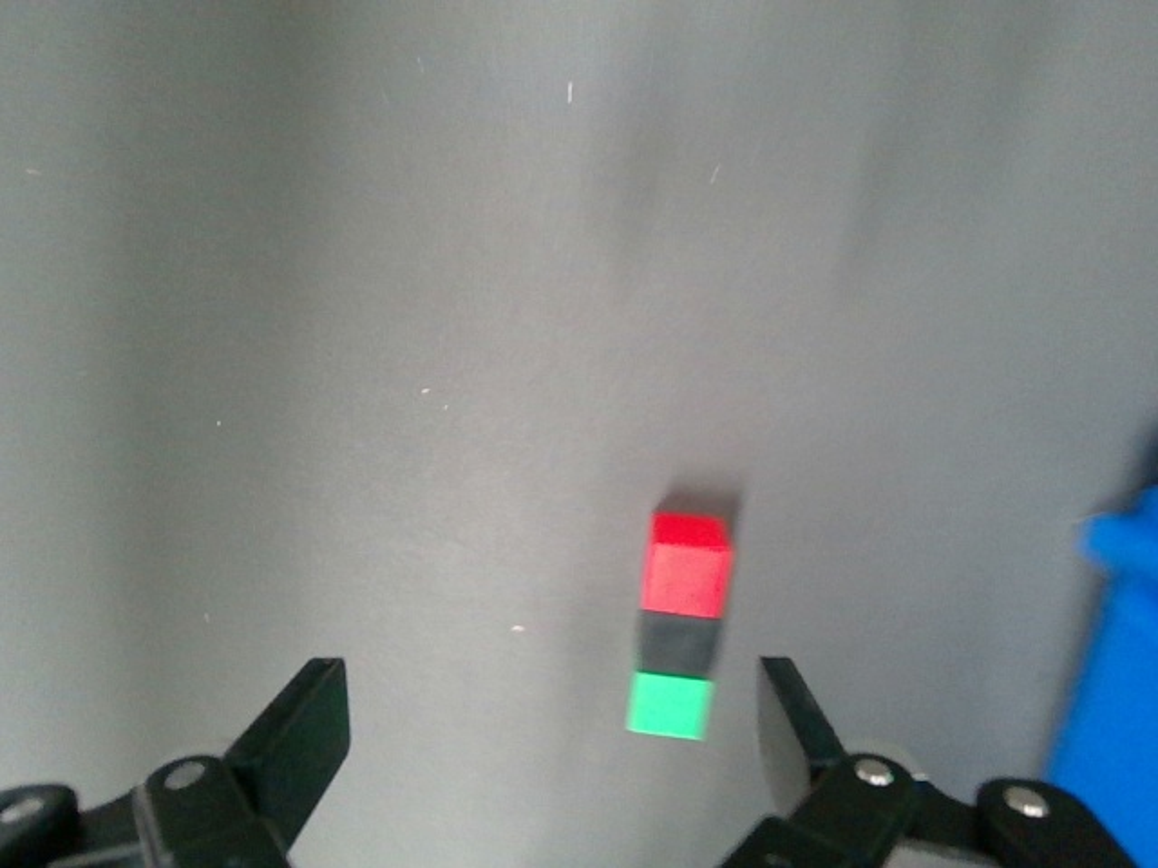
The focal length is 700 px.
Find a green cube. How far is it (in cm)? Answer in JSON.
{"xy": [670, 706], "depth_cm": 34.4}
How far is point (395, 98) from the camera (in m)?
0.30
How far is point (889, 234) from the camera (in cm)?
30.4
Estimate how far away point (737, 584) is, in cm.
35.6
